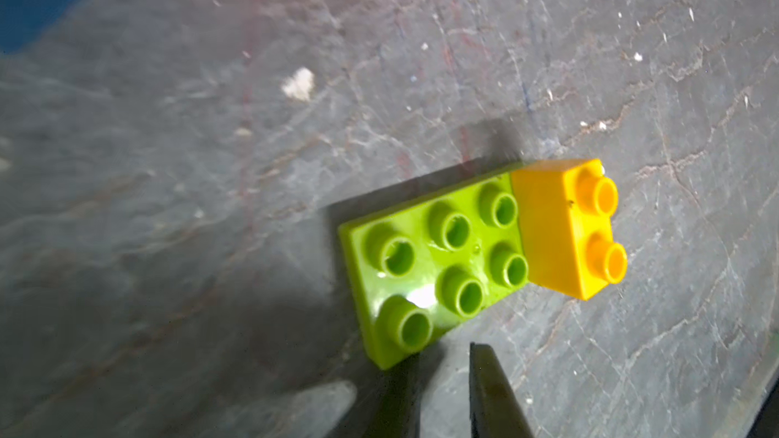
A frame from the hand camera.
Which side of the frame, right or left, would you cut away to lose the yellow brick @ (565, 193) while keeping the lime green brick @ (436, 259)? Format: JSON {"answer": "right"}
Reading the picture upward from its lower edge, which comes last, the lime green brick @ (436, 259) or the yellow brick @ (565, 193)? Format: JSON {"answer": "the yellow brick"}
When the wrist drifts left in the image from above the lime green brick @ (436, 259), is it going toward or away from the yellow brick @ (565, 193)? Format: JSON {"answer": "away from"}
